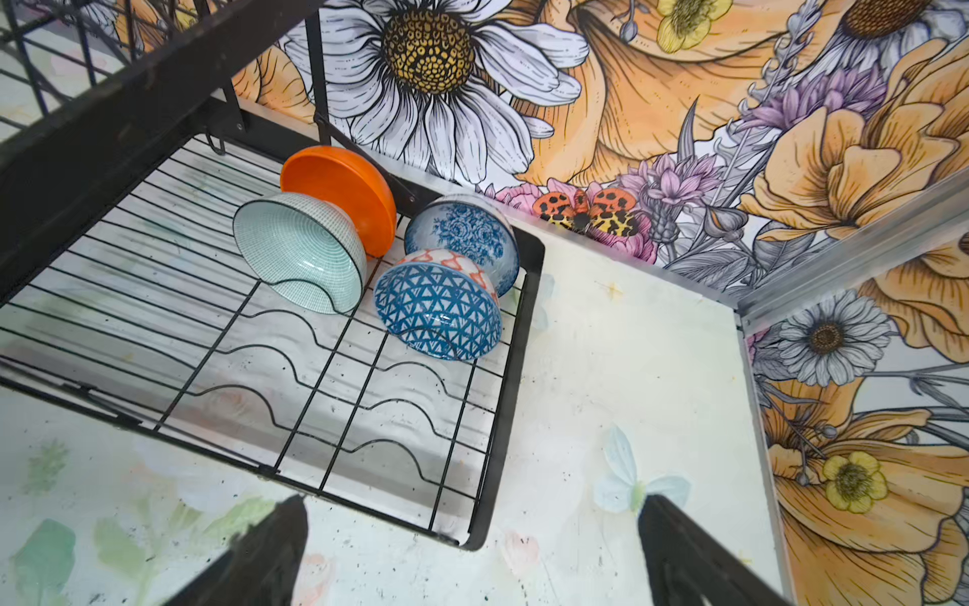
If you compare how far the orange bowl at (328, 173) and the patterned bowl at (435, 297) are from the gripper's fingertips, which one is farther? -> the orange bowl
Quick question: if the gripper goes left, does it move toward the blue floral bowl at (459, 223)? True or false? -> true
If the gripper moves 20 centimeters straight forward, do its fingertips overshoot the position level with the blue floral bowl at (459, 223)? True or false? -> false
